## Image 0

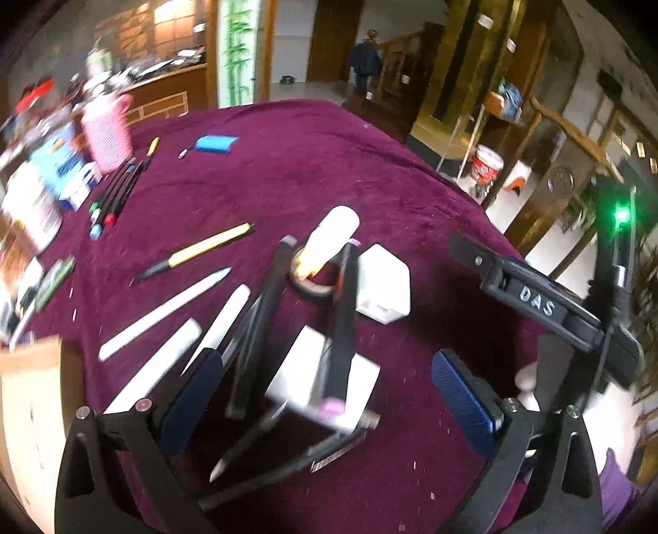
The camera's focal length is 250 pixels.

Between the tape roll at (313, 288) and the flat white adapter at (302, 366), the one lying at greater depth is the tape roll.
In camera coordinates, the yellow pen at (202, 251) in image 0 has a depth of 8.6 inches.
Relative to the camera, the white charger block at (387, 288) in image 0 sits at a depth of 7.1 inches.
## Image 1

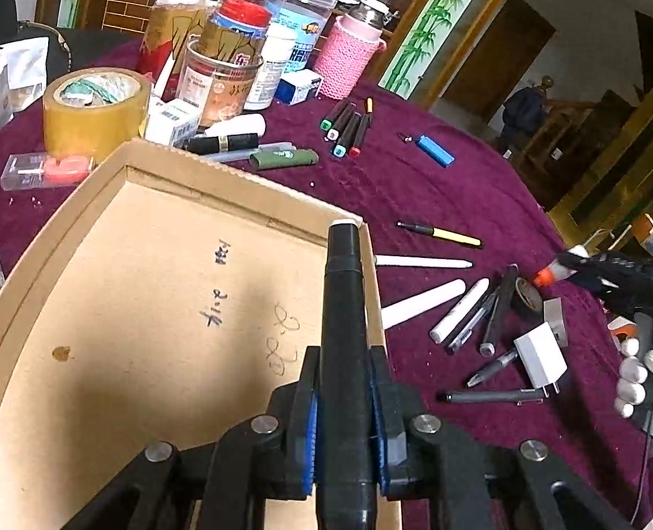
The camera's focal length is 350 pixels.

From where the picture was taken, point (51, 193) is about 8.1 inches away.
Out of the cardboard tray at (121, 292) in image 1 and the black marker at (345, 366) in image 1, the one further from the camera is the cardboard tray.
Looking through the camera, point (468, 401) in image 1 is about 9.4 inches away.
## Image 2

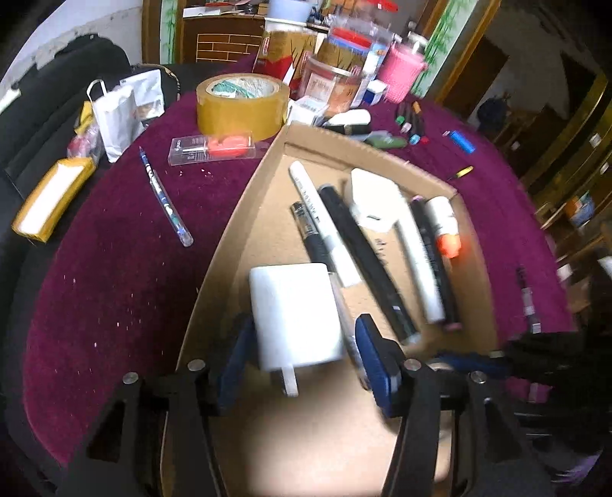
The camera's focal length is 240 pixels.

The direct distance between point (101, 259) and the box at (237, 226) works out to 4.6 inches.
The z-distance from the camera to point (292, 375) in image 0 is 5.2 inches.
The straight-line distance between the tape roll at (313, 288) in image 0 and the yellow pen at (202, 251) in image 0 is 4.5 inches.
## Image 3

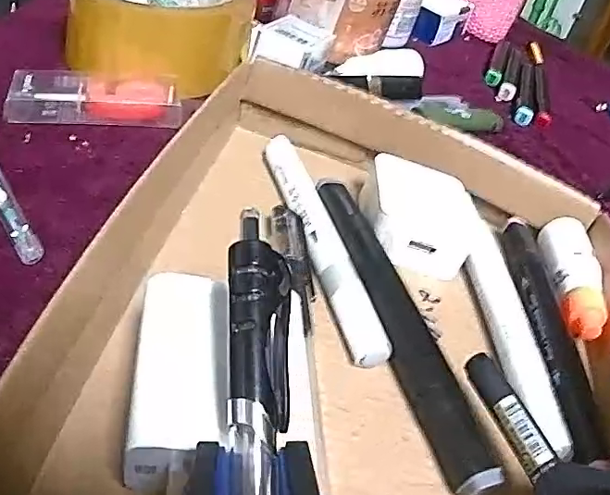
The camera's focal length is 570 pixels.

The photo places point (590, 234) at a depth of 10.9 inches.
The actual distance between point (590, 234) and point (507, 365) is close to 4.6 inches.
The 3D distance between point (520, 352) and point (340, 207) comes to 3.6 inches.
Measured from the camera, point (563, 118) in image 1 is 105.3 inches away.
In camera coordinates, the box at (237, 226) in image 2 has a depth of 5.5 inches.
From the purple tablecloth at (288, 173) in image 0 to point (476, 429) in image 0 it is 13.2 inches.
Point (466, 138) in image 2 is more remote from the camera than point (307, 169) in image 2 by 10.4 inches.
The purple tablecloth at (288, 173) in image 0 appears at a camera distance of 12.6 inches.
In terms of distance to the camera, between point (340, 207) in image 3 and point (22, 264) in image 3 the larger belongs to point (340, 207) in image 3.
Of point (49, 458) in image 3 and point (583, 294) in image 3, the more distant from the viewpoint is point (583, 294) in image 3.
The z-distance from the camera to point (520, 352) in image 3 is 8.1 inches.
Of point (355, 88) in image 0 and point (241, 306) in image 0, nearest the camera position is point (241, 306) in image 0.
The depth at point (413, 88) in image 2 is 40.3 inches.
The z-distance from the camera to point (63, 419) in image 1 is 4.8 inches.
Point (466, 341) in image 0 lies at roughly 7.8 inches from the camera.
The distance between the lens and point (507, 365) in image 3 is 8.1 inches.
